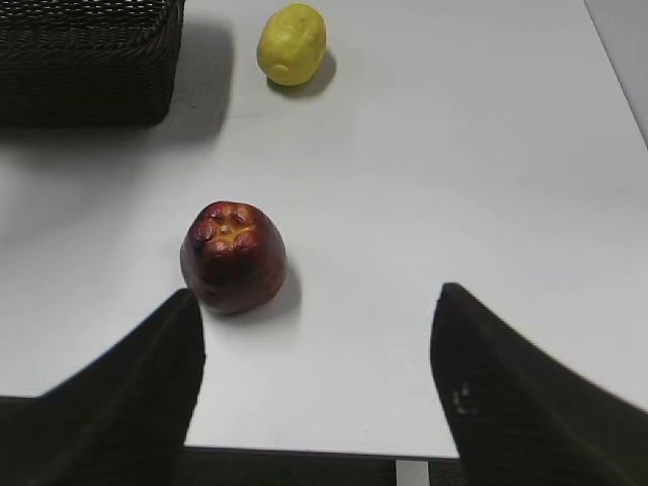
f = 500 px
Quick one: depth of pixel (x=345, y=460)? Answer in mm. It's 325 millimeters away.
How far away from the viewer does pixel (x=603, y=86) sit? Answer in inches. It's about 19.5 inches away.
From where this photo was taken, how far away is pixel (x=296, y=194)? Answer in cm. Depth: 43.6 centimeters.
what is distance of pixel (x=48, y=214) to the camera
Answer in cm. 43.5 centimeters from the camera.
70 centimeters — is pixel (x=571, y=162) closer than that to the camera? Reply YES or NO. YES
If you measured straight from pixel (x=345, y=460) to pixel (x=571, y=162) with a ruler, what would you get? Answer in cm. 31.0 centimeters or so.
